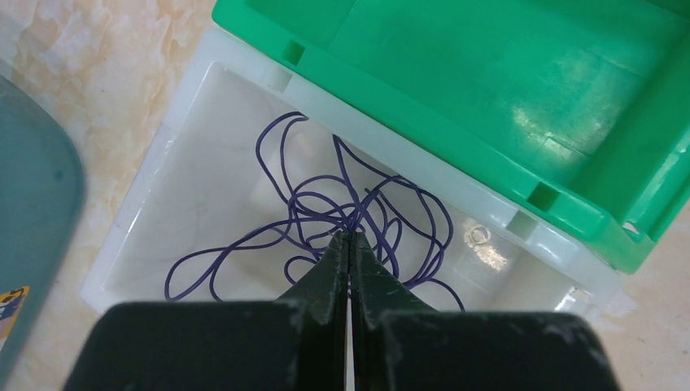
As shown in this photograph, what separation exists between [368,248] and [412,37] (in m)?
0.119

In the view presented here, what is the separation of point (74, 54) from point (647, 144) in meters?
0.324

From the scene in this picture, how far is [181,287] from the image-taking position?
6.65 inches

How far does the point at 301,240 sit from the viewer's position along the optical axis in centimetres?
19.7

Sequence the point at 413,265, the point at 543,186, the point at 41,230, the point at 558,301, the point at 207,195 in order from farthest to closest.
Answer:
the point at 41,230 → the point at 413,265 → the point at 207,195 → the point at 558,301 → the point at 543,186

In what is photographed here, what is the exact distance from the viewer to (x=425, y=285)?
0.184 metres

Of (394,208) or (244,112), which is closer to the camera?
(244,112)

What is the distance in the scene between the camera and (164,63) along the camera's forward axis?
0.218 metres

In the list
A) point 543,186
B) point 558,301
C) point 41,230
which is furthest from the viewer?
point 41,230

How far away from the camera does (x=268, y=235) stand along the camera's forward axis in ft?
0.664

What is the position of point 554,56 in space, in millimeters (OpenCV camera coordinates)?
(97, -66, 166)

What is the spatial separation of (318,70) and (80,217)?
220mm

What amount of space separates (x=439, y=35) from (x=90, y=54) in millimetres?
225

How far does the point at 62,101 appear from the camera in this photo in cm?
23.7

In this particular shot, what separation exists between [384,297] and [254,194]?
0.457ft

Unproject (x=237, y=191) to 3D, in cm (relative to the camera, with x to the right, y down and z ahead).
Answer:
(-6.0, -0.2, 18.5)

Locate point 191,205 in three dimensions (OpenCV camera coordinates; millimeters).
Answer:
(-71, 5, 155)

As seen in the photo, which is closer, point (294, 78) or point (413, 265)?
point (294, 78)

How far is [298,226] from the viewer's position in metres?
0.197

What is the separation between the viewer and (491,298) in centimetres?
17.7

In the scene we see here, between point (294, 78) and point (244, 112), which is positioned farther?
point (244, 112)

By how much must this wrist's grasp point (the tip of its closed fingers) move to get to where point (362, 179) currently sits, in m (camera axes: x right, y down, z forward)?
(0.006, -0.028, 0.039)

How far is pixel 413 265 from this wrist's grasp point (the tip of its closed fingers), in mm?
51

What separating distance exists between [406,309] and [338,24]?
0.157m

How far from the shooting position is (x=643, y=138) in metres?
0.135

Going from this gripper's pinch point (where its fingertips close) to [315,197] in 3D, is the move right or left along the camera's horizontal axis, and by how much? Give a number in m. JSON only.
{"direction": "left", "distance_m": 0.020}

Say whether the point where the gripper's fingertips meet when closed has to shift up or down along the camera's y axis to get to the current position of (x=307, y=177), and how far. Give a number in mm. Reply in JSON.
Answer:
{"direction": "up", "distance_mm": 29}
